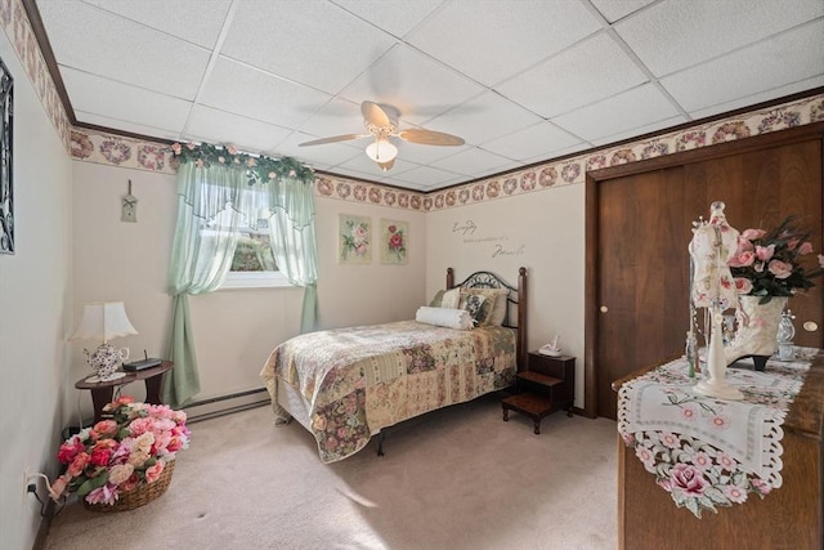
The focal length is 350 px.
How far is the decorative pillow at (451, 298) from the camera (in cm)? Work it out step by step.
Edge pixels: (441, 298), (460, 298)
Actual span ≈ 21.1 cm
Apparent span = 460 - 441 = 19 px
Depth = focal length * actual span / apparent span = 350 * 21.1 / 19 = 388.7 cm
